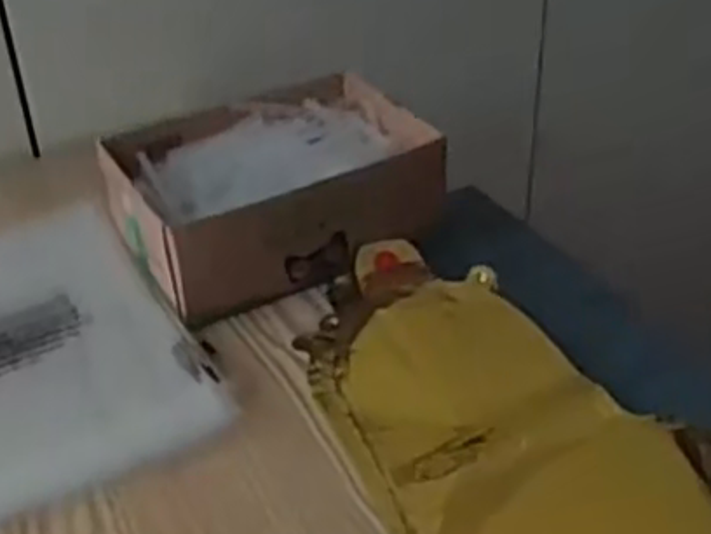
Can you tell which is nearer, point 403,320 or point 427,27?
point 403,320

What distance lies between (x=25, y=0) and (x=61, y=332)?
28.7cm

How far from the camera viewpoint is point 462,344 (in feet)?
1.934

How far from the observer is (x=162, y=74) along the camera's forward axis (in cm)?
81.0

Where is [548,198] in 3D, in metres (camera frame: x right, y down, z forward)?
(0.130, -0.047, 0.740)

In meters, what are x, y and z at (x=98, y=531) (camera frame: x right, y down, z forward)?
(-0.123, 0.126, 0.499)

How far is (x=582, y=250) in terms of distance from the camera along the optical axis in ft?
2.386

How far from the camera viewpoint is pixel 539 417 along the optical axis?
0.534 metres

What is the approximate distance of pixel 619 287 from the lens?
2.342ft

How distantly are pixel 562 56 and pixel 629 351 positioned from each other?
0.655 feet

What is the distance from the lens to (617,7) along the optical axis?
70.0 centimetres

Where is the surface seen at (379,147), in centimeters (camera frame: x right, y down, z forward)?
(1.4, -7.6, 68.2)

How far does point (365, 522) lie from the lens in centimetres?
49.6

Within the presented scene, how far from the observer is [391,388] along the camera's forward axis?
22.45 inches

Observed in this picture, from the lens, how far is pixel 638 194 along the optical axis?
70.4 centimetres

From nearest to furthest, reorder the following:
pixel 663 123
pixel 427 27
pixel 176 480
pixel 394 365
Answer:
pixel 176 480
pixel 394 365
pixel 663 123
pixel 427 27

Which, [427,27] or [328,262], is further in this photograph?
[427,27]

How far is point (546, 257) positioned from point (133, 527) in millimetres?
361

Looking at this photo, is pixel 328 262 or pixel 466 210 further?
pixel 466 210

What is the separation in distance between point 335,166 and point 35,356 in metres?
0.216

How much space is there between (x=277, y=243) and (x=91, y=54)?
275mm

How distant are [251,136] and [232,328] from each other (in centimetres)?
14.7

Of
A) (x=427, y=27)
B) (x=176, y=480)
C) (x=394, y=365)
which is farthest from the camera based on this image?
(x=427, y=27)
